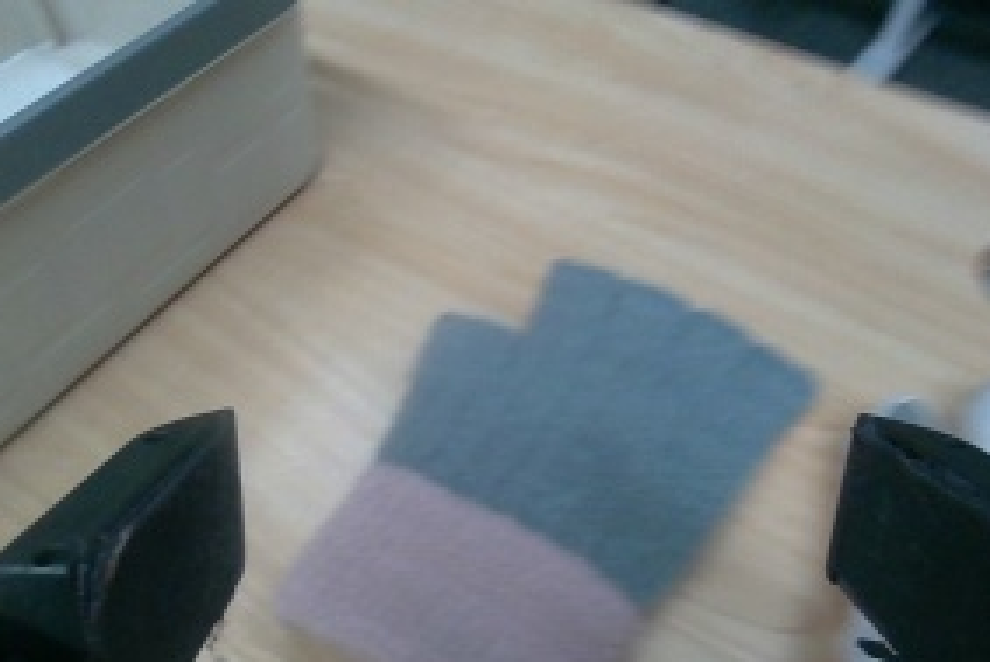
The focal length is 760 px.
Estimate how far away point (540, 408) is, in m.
0.226
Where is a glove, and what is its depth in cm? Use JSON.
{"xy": [561, 509], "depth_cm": 20.4}
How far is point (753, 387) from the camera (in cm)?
23.0
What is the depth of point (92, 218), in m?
0.215
